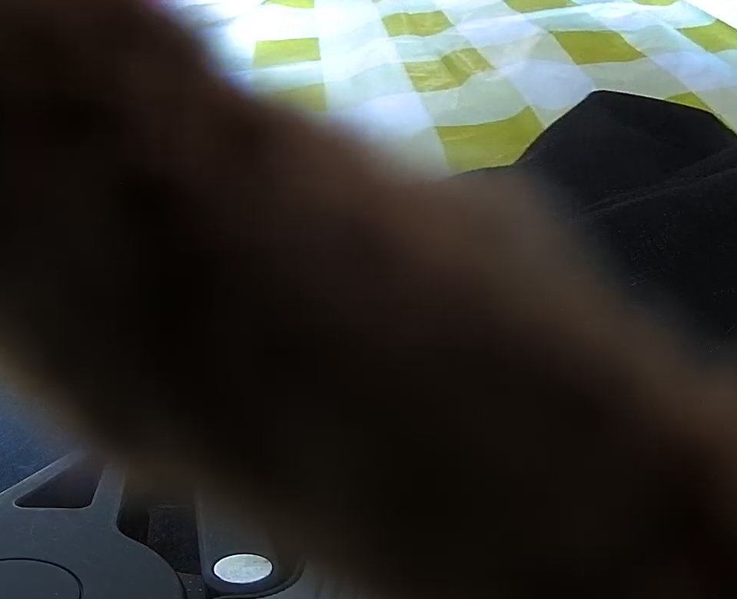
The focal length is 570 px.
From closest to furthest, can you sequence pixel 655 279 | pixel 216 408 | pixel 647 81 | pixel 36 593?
1. pixel 36 593
2. pixel 216 408
3. pixel 655 279
4. pixel 647 81

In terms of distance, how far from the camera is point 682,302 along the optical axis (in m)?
0.139

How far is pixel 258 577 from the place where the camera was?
56 millimetres

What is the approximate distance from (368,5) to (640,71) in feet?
0.925

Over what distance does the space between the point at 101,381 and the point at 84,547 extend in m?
0.023

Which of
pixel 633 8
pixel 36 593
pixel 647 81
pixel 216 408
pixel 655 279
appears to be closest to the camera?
pixel 36 593

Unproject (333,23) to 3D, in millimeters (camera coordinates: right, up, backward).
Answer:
(-35, 245, -470)

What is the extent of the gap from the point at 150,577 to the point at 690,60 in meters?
0.406

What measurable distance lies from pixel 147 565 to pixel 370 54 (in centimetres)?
40.3

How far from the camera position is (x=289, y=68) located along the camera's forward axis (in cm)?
41.1

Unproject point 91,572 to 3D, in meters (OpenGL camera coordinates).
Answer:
(-0.032, -0.031, -0.054)

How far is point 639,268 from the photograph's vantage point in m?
0.147

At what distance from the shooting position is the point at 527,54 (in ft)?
1.156

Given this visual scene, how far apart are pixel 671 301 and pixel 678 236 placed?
0.024m

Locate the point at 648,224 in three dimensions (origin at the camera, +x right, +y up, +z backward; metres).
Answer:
(0.083, 0.021, -0.155)

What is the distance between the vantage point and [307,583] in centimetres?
5.6

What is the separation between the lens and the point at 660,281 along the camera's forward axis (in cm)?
14.4

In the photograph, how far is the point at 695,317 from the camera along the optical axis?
0.136m

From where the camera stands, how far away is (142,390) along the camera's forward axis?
72 mm

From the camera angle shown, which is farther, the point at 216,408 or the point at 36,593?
the point at 216,408

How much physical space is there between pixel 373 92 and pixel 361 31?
0.128 m

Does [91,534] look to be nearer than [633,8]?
Yes
